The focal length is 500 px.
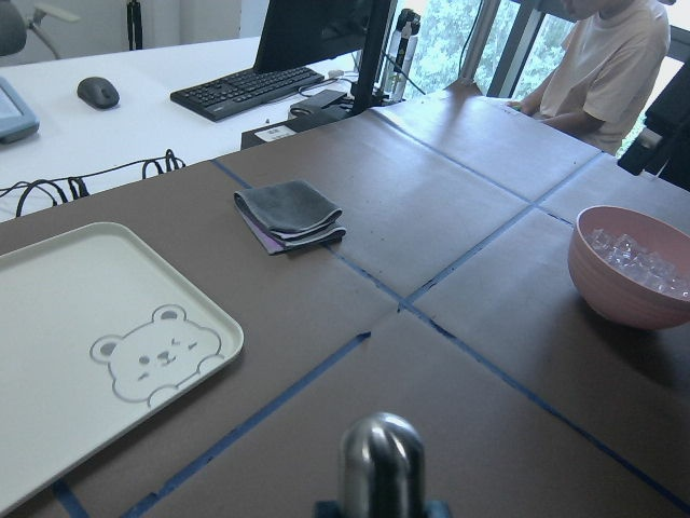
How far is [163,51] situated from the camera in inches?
53.91

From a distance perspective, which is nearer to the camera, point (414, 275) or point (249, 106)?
point (414, 275)

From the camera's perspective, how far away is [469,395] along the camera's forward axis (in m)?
0.536

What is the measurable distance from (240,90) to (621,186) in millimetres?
888

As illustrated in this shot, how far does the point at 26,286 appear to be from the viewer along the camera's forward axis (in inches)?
21.03

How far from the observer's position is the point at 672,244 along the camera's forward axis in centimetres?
70.8

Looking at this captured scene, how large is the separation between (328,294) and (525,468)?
0.937 feet

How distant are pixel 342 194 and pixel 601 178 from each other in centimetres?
59.1

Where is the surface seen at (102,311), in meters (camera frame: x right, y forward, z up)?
(-0.256, 0.528, -0.052)

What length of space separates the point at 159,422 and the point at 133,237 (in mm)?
260

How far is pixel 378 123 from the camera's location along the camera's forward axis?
1.038 meters

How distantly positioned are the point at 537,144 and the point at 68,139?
38.20 inches

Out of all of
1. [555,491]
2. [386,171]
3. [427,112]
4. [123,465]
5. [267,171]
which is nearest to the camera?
[123,465]

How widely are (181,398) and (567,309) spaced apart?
505 mm

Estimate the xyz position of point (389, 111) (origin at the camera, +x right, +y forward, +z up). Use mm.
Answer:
(97, 1098, 329)

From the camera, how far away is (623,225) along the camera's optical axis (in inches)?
28.99

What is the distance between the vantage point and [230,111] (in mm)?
1148

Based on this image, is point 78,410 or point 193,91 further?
point 193,91

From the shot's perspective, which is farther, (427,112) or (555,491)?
(427,112)

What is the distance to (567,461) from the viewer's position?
1.617 ft

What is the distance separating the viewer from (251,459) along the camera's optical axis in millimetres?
436

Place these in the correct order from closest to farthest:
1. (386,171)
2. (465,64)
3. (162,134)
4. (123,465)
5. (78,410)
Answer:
(123,465) → (78,410) → (386,171) → (162,134) → (465,64)

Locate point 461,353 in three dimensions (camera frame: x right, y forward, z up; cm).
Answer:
(13.5, 58.2, -10.6)
